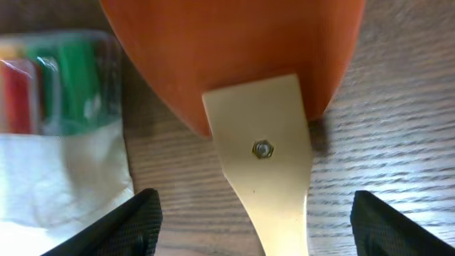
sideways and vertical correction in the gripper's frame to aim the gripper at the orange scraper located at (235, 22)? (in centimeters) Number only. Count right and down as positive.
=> (-0.7, -5.6)
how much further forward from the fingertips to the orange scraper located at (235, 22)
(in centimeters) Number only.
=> 3.6
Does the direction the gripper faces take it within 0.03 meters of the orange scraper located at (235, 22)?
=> No
